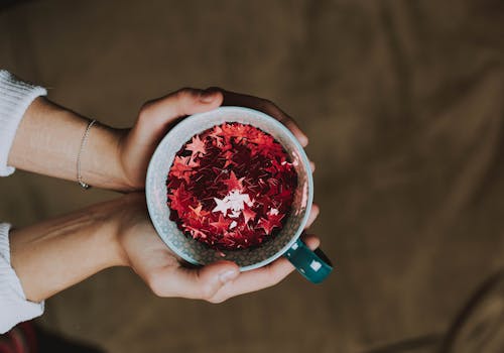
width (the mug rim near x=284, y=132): 10.3 cm.
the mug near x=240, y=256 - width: 10.4 cm.
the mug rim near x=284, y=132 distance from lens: 45.3 cm.
